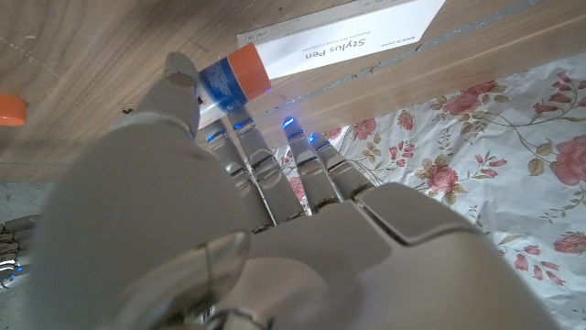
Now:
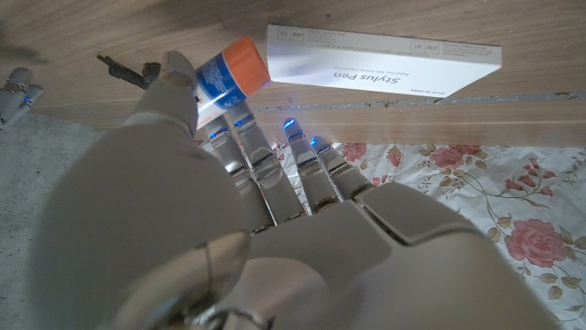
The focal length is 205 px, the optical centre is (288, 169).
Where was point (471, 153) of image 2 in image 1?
[486, 91]
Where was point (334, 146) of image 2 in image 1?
[343, 130]
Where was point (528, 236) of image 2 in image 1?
[578, 156]
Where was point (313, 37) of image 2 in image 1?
[275, 31]
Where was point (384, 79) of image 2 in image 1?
[350, 44]
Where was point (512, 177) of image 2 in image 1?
[541, 100]
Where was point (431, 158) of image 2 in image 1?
[445, 109]
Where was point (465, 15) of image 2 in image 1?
out of view
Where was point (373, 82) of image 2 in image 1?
[342, 51]
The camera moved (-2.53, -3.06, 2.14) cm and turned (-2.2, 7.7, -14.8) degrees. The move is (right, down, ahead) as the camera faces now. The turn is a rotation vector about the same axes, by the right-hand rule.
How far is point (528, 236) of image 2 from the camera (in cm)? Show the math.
Match in image 1: (578, 156)
Lens distortion: small
Without the rotation = (578, 156) rotated by (2.2, -7.7, 14.8) degrees = (503, 211)
Shift in x = 503 - 528 = -25 px
Pixels from centre = 503 - 288 = 215 px
Depth = (focal length · move right - pixels from centre · move ahead) / shift = (205 · (-2.53) - 215 · 2.14) / (-25) = (-518.65 - 460.1) / (-25) = -978.75 / (-25) = 39.1 cm
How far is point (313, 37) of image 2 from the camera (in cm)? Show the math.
Match in image 1: (275, 31)
Lens distortion: small, but non-square pixels can throw off triangulation
Depth ≈ 16.1 cm
